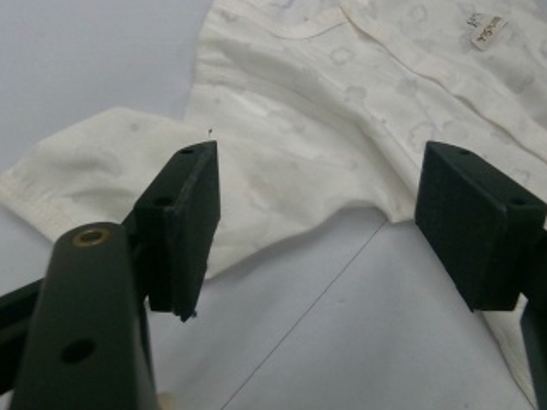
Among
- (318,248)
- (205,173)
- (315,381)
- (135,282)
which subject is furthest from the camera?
(318,248)

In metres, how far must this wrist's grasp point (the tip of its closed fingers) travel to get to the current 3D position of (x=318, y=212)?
0.072

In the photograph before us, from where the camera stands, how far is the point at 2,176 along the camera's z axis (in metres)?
0.164

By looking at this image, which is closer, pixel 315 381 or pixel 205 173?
pixel 205 173

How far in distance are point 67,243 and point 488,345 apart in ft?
0.572

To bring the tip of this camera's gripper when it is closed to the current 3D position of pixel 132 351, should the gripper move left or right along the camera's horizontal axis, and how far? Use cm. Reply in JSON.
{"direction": "left", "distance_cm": 3.1}

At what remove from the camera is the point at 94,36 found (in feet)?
0.652

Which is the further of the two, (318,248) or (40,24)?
(40,24)

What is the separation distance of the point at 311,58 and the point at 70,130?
131mm

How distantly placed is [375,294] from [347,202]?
4.6 cm

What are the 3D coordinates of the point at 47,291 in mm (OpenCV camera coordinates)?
(-38, 15, 64)

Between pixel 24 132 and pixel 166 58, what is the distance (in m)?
0.076

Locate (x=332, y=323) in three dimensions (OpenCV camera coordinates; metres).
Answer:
(0.026, 0.051, 0.158)

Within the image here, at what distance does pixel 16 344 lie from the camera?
68mm

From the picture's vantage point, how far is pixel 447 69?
0.745ft

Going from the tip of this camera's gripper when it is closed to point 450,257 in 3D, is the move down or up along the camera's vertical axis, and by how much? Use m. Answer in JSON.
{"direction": "down", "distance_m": 0.018}

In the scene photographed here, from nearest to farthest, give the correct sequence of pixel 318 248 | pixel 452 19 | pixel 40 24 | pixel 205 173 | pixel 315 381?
pixel 205 173 → pixel 315 381 → pixel 318 248 → pixel 40 24 → pixel 452 19

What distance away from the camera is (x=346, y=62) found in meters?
0.216

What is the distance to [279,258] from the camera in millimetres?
166

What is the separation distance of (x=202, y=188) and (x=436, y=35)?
21.7 cm

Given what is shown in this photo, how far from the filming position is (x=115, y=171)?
0.562 feet

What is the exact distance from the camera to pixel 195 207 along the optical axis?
0.091 metres

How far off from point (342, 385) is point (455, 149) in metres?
0.103

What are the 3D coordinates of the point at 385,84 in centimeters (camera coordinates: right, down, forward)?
(6.6, -7.1, 21.5)

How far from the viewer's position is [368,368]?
153 millimetres

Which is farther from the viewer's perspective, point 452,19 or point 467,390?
point 452,19

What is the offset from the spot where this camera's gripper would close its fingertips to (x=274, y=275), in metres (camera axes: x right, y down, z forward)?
(-0.011, 0.036, 0.056)
